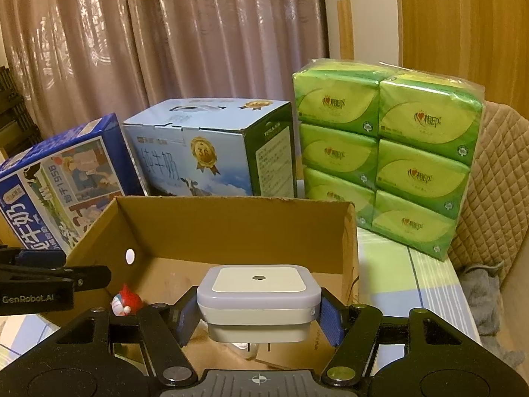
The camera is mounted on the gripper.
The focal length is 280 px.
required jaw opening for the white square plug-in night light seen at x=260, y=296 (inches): 2
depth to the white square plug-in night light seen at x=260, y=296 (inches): 4
